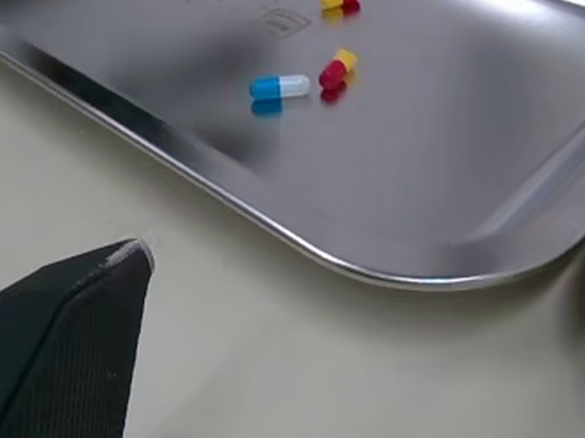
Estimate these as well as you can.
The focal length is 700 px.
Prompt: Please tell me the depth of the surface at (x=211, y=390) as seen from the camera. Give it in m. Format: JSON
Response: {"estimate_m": 0.16}

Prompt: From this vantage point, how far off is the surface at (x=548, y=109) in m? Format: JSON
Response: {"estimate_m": 0.23}

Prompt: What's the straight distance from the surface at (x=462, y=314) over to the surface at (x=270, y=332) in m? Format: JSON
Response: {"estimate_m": 0.05}

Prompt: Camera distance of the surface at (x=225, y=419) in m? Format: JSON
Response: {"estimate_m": 0.16}

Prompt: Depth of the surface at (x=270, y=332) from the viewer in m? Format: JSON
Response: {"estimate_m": 0.17}

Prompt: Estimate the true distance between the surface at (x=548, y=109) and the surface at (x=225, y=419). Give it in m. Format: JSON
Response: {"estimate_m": 0.15}

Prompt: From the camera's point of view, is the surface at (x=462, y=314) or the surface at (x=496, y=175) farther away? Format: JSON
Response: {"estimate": "surface at (x=496, y=175)"}

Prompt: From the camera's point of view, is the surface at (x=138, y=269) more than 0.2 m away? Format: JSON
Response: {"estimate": false}

